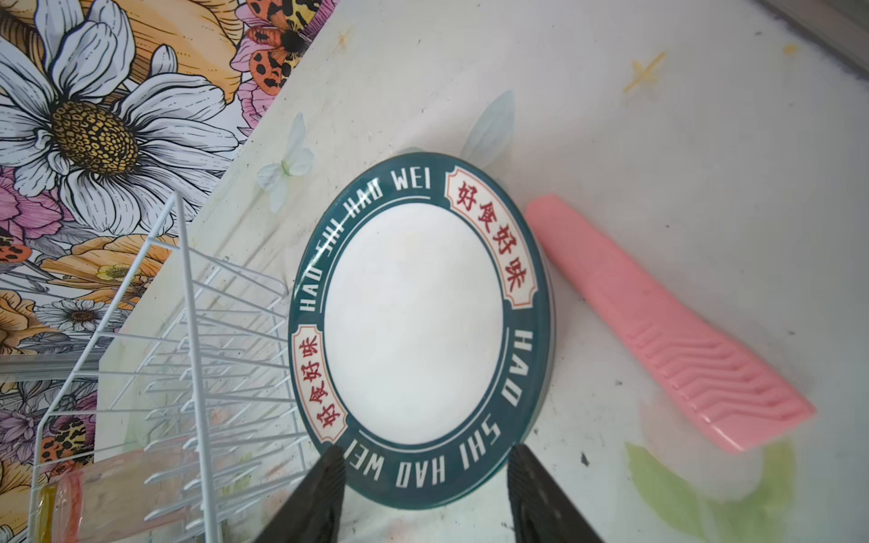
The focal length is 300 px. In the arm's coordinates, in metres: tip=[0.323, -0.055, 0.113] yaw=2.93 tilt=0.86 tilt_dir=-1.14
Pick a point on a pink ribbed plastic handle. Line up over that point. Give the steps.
Pink ribbed plastic handle: pixel (737, 400)
Where the gripper would land: (501, 418)
Gap right in the image ≈ 0.090 m
Gap up in the image ≈ 0.012 m
Image right, in the arm's axes = (cos(yaw), sin(yaw)) = (cos(2.93), sin(2.93)) = (-0.978, 0.210)
Image up, in the arm's axes = (-sin(yaw), cos(yaw)) = (-0.210, -0.978)
Move = gap right * image right + gap up * image up = 0.090 * (-0.978, 0.210) + 0.012 * (-0.210, -0.978) = (-0.091, 0.007) m
Goal = tip + move = (0.323, -0.055) + (-0.091, 0.007) = (0.232, -0.048) m
Distance to move = sqrt((-0.091)^2 + 0.007^2) = 0.091 m
Already lined up (within 0.02 m)? 0.091 >= 0.02, so no
